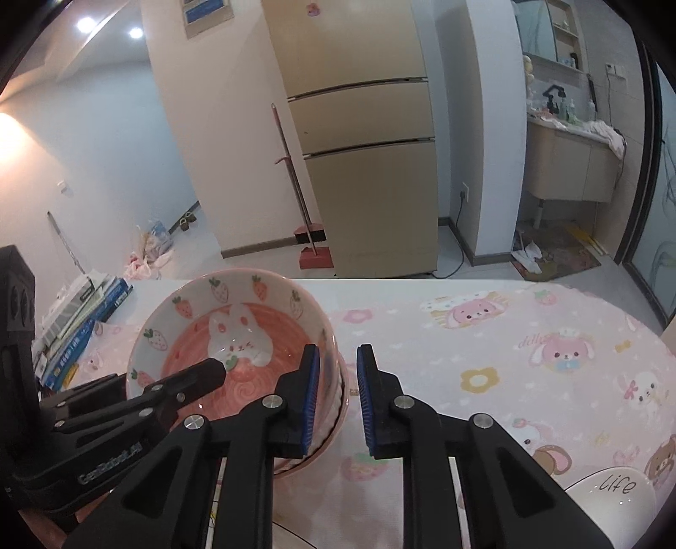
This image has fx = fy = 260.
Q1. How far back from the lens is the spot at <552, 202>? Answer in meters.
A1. Maybe 1.353 meters.

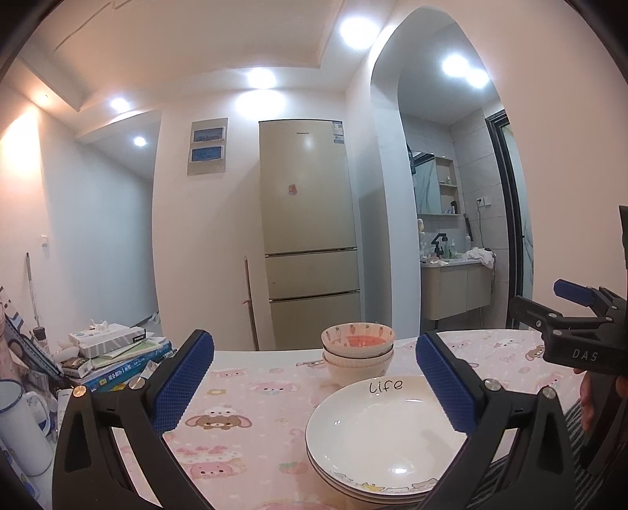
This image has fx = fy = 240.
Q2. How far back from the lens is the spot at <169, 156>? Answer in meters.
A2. Maybe 1.616 meters.

